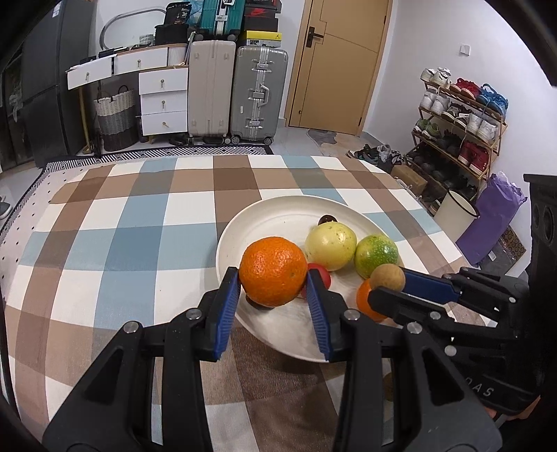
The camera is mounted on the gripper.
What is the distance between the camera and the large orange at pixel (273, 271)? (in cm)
around 10.9 cm
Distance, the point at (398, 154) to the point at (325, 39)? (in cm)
around 135.5 cm
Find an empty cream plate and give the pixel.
I can't spot any empty cream plate.
